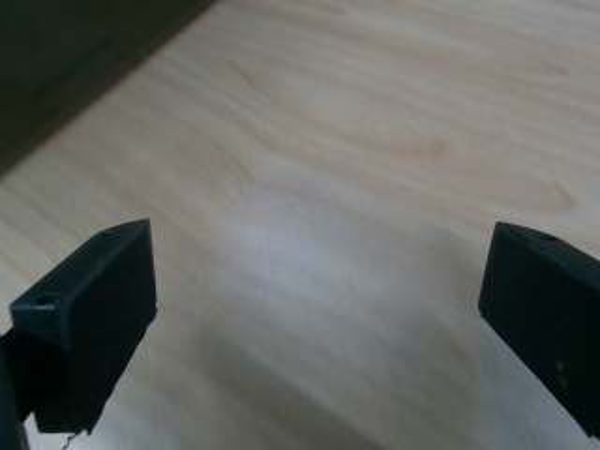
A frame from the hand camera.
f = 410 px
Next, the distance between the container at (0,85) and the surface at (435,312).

~20.4 cm

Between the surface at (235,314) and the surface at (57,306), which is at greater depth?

the surface at (235,314)

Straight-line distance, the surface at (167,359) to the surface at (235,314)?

~2.2 cm

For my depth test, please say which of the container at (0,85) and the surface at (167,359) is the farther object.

the container at (0,85)

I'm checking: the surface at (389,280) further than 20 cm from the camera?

no

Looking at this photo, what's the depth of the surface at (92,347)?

~6.6 cm

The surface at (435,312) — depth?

~11.6 cm

